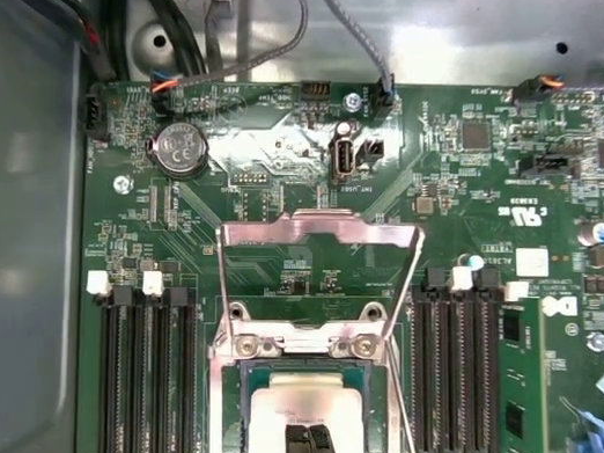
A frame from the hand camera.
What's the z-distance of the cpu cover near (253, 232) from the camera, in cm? Approx. 13.4 cm.
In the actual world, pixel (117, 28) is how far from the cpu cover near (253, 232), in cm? Approx. 13.5 cm.
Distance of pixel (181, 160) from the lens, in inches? Approx. 7.1 in.
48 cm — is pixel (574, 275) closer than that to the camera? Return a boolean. True
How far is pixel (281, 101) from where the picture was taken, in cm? Approx. 19.4 cm.
